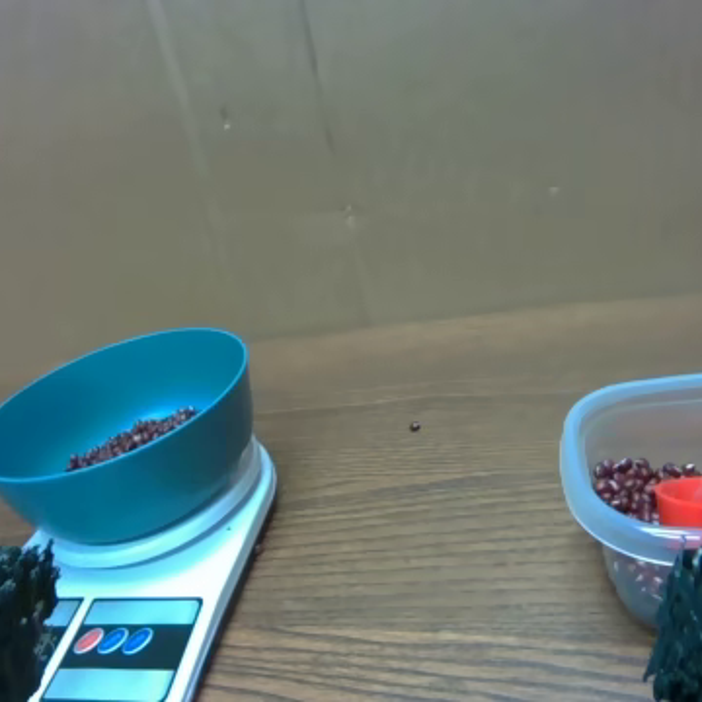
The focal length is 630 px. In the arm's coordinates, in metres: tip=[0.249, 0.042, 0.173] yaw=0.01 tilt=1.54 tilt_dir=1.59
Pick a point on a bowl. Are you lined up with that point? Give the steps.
Bowl: at (123, 459)
Spot straight below the gripper: below the image
Offset right in the image: about -0.138 m
Offset up in the image: about 0.182 m
Image right, in the arm's axes = (cos(yaw), sin(yaw)) = (cos(0.01), sin(0.01)) = (1.000, 0.010)
Image up, in the arm's axes = (-sin(yaw), cos(yaw)) = (-0.010, 1.000)
Move = offset right * image right + offset up * image up = -0.138 * (1.000, 0.010) + 0.182 * (-0.010, 1.000) = (-0.140, 0.181) m
New position = tip + move = (0.249, 0.042) + (-0.140, 0.181) = (0.109, 0.223) m
Length of the move = sqrt((-0.140)^2 + 0.181^2) = 0.229 m
Lined up (within 0.02 m)? 0.229 >= 0.02, so no
